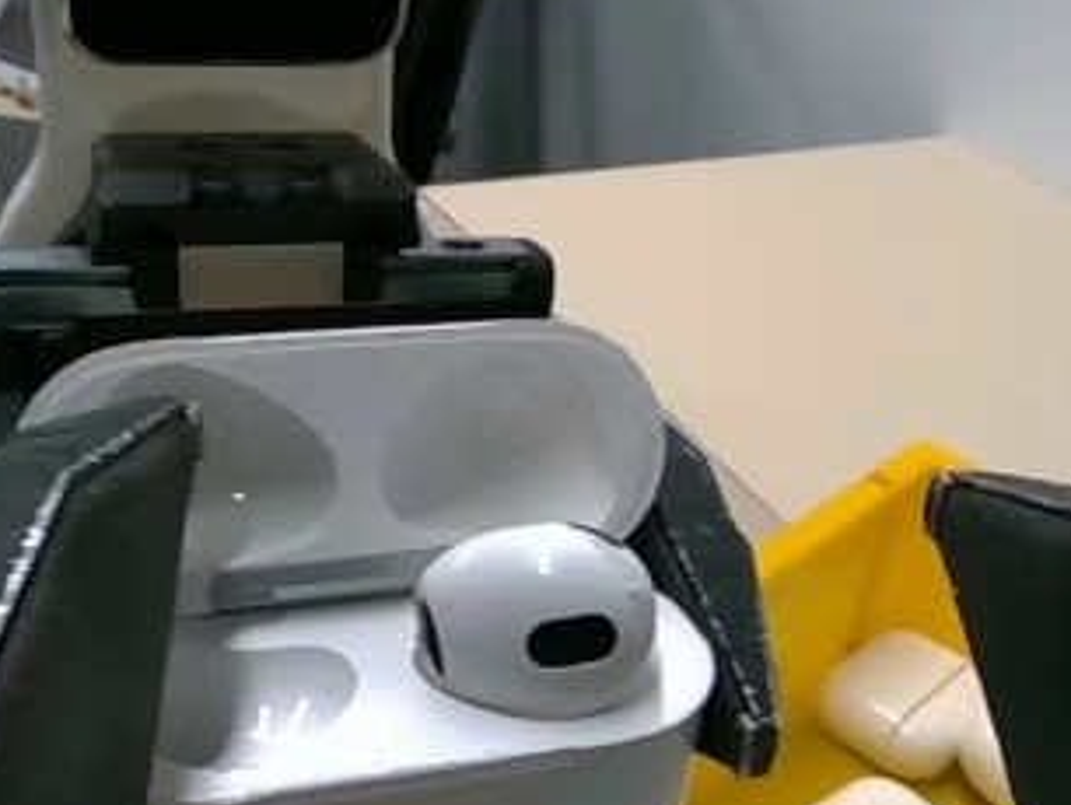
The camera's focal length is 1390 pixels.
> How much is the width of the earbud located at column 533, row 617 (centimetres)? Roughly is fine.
Probably around 2 centimeters.
